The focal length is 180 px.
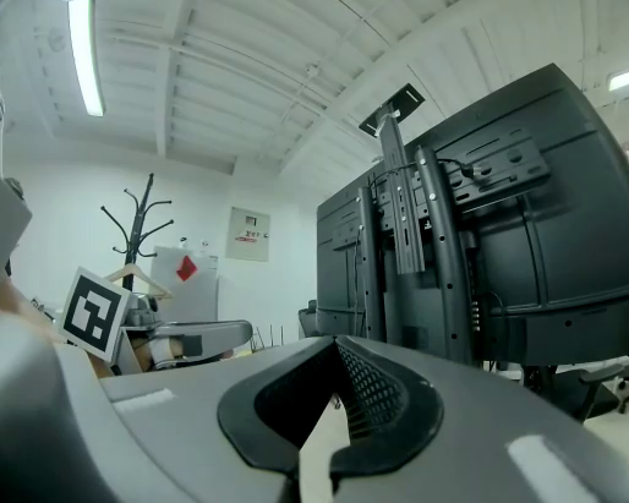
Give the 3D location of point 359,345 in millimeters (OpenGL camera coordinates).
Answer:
(24, -52, -93)

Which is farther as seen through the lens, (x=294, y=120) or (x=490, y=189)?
(x=294, y=120)

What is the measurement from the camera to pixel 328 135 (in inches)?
76.28

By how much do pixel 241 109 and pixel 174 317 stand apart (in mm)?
1988

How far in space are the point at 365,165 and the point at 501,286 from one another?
2.55 m

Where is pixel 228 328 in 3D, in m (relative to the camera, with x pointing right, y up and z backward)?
(-0.089, -0.079, -0.177)

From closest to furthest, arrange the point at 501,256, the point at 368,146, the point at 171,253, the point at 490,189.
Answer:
the point at 490,189 < the point at 501,256 < the point at 171,253 < the point at 368,146

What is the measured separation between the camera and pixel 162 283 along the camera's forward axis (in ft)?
3.92

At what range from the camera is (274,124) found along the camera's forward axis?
71.12 inches

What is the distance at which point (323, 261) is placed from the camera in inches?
35.86

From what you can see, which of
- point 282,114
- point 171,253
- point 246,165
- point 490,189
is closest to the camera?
point 490,189

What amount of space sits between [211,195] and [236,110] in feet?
3.26

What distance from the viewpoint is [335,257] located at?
2.689ft

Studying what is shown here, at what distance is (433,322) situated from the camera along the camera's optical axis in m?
0.37

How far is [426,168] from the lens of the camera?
1.100 feet

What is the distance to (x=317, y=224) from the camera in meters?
1.04

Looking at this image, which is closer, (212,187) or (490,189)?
(490,189)

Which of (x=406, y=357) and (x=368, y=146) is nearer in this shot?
(x=406, y=357)

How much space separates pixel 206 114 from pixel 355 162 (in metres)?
1.92

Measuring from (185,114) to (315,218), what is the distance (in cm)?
211.2

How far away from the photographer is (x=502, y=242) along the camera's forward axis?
11.07 inches

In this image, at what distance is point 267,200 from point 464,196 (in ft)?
7.64

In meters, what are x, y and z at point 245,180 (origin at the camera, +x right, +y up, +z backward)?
(-0.904, 0.909, -2.265)
